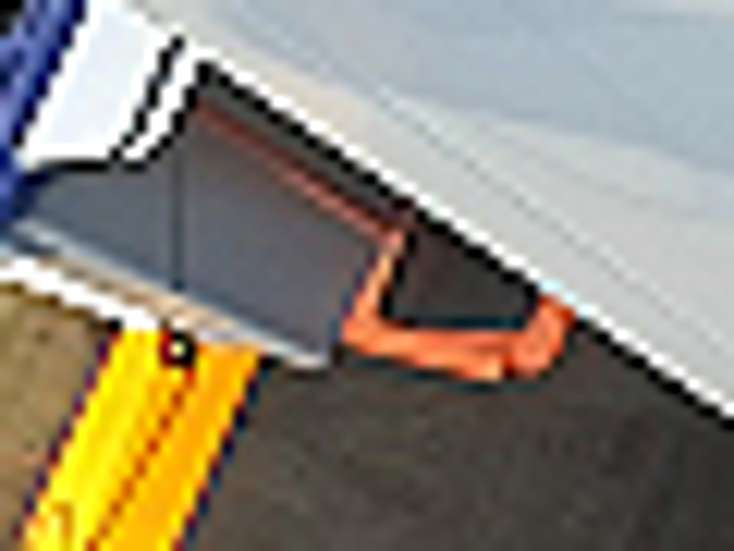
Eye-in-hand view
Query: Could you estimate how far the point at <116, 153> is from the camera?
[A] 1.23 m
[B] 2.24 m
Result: A
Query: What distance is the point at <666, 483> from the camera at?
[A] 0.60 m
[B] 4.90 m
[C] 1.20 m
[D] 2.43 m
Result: C
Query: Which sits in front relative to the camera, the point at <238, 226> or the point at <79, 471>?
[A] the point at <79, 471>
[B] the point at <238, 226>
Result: B
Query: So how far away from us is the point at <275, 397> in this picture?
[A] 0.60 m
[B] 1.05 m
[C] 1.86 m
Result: C
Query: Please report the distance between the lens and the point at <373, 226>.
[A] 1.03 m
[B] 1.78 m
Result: B
